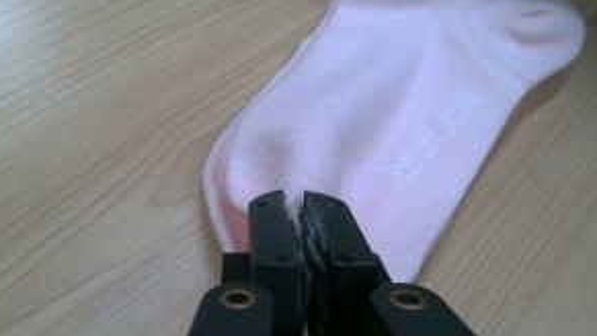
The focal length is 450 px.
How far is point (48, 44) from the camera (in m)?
0.16
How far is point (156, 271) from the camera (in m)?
0.12
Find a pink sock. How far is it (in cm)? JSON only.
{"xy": [370, 126], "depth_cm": 13.9}
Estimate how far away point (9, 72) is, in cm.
14.8
